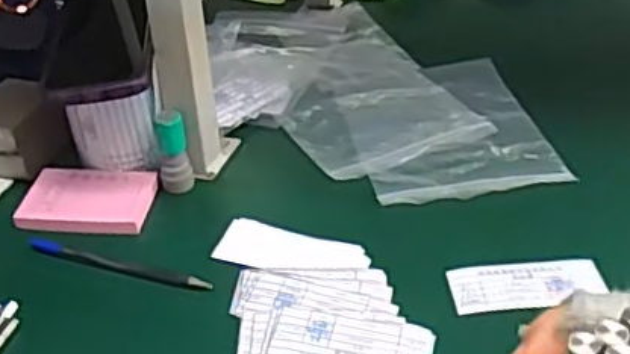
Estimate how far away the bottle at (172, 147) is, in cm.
67.4
